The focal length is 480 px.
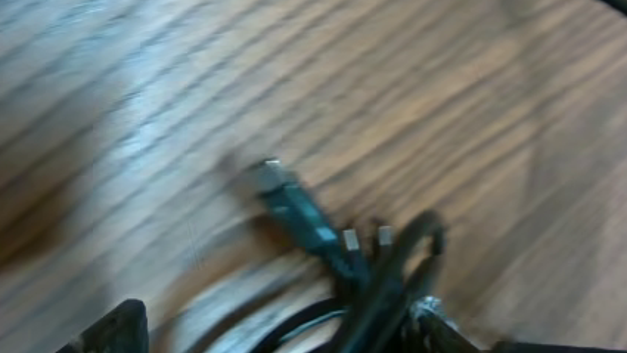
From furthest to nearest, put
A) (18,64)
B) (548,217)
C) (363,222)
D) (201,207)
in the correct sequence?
(548,217) → (363,222) → (201,207) → (18,64)

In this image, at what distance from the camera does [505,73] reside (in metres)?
0.184

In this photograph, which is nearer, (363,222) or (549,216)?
(363,222)

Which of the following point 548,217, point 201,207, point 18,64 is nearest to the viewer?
point 18,64

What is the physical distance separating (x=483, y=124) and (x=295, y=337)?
0.334ft

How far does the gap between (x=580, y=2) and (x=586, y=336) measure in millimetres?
149

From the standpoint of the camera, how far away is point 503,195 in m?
0.191

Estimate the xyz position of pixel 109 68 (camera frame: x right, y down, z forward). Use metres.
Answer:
(-0.049, -0.026, 0.112)

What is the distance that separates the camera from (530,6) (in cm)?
18.7

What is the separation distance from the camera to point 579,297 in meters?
0.225

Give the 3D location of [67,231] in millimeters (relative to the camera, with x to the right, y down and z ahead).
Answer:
(-59, 13, 112)

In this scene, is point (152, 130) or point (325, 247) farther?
point (325, 247)

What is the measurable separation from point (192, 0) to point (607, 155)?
7.74 inches

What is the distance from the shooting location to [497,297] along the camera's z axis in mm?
196

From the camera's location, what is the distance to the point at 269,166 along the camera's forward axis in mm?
137

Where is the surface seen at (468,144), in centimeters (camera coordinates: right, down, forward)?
(5.6, -1.2, 17.8)

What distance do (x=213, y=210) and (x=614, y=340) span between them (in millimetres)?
219

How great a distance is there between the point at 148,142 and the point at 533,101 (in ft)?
0.492

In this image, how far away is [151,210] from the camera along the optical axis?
4.79 inches

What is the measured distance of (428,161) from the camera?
16.8 cm

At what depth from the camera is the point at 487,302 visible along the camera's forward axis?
192 mm

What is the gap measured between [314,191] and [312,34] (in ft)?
0.152
